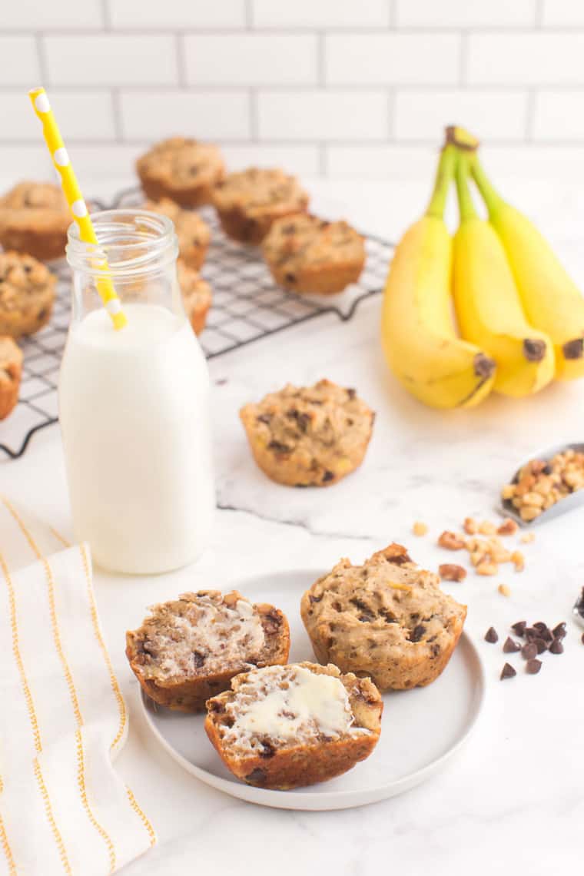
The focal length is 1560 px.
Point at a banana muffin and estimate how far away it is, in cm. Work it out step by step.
Location: (294, 724)
Opposite edges: (208, 734), (380, 715)
Apparent span = √((380 - 208)² + (734 - 715)²) = 173 px
Actual span ≈ 6.6 cm
Distance from the camera = focal length × actual span / apparent span = 1560 × 6.6 / 173 = 59.5 cm
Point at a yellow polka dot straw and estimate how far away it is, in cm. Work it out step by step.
Location: (75, 197)
Opposite edges: (35, 88), (121, 326)
Apparent span = √((121 - 35)² + (326 - 88)²) = 253 px
Actual span ≈ 10.5 cm
Distance from the camera = focal length × actual span / apparent span = 1560 × 10.5 / 253 = 64.7 cm
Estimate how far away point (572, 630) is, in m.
0.685
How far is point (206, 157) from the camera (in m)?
1.116
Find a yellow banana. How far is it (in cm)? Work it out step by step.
Location: (429, 313)
Opposite edges: (439, 406), (445, 148)
Apparent span = √((445 - 439)² + (406 - 148)²) = 258 px
Actual span ≈ 14.1 cm
Distance from the camera = focal length × actual span / apparent span = 1560 × 14.1 / 258 = 85.3 cm
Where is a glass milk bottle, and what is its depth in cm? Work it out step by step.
Location: (136, 401)
Opposite edges: (123, 210), (146, 572)
Apparent span = √((146 - 123)² + (572 - 210)²) = 363 px
Actual span ≈ 16.2 cm
Distance from the camera = focal length × actual span / apparent span = 1560 × 16.2 / 363 = 69.6 cm
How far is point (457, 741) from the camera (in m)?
0.611
